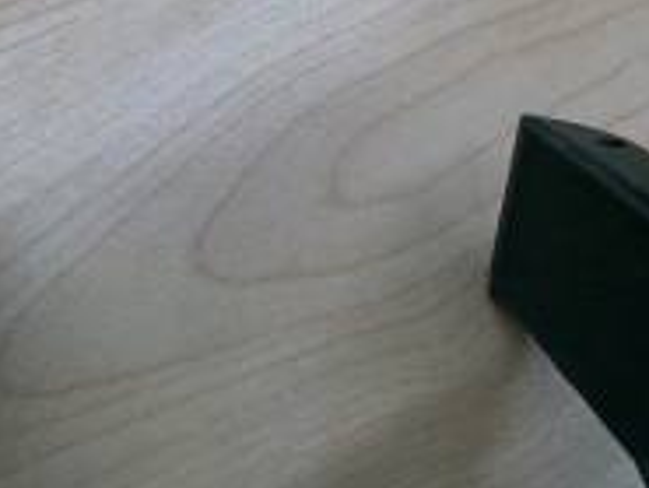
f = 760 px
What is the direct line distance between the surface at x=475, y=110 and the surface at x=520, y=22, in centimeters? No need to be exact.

2 cm

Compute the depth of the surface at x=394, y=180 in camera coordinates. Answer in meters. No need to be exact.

0.11 m

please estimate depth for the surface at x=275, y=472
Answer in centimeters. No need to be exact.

10 cm

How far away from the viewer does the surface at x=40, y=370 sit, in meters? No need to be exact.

0.09 m

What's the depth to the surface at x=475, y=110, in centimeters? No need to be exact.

12 cm

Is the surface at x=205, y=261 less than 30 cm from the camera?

yes

